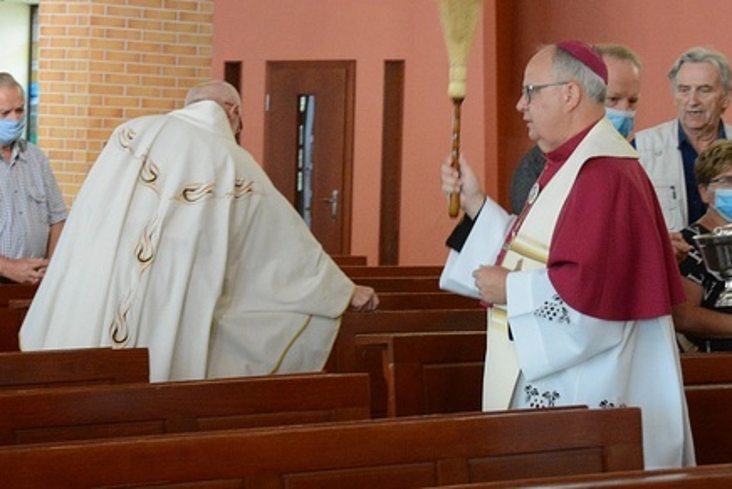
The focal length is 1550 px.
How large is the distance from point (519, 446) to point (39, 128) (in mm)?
7391

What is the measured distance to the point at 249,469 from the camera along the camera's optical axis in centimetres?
298

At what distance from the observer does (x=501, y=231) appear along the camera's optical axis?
4.15 metres

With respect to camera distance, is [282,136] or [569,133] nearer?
[569,133]

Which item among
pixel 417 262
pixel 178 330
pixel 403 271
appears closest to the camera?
pixel 178 330

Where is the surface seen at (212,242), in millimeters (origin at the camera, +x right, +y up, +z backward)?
(-472, 5, -4757)

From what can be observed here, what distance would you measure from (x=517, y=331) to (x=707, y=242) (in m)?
0.77

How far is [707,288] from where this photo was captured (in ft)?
14.2

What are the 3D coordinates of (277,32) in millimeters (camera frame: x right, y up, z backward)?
(-674, 1618, -11801)

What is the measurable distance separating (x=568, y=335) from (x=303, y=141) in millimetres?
8336

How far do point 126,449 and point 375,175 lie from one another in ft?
28.3

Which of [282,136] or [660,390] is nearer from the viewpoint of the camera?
[660,390]

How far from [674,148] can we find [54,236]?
2726 mm

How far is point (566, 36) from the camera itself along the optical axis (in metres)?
11.4

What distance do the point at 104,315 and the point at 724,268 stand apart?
1.84 m

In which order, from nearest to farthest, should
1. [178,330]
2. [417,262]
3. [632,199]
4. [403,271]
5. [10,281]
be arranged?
[632,199], [178,330], [10,281], [403,271], [417,262]

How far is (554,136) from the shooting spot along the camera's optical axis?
376 centimetres

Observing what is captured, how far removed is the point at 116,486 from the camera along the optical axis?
2.88 meters

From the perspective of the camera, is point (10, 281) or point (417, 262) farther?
point (417, 262)

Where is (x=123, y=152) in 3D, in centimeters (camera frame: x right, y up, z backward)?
(-75, 28, -477)

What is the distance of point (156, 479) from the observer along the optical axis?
2.91 meters

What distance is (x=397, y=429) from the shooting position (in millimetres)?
3103

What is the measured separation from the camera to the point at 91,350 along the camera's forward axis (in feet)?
13.9
